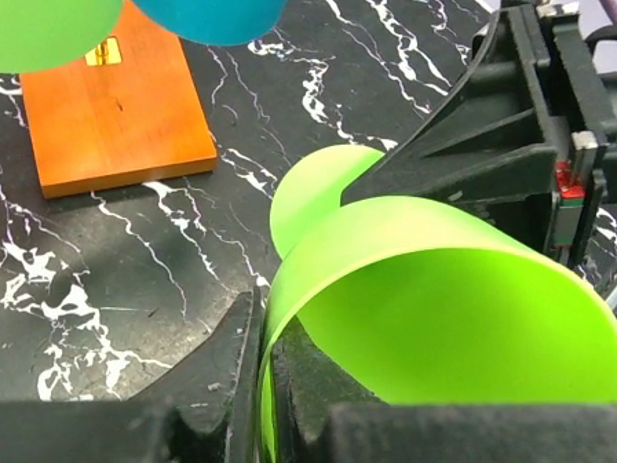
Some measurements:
The distance between the camera and the spot at x=518, y=73 comes out to 23.0 centimeters.
From where the picture was taken, the spot at x=295, y=99 is about 44.9 centimeters away.
The vector from the spot at x=269, y=207 to the spot at x=547, y=200 has a length of 22.3 centimeters.
Taking the spot at x=587, y=394 as the reference, the spot at x=192, y=323 is farther away by 22.2 centimeters.
From the viewpoint of this photo, the spot at x=269, y=207 is 39.9 centimeters away.
The spot at x=295, y=174 lies at roughly 25.9 centimeters from the camera.
The z-distance from the camera to the spot at x=547, y=200 is 21.2 centimeters.
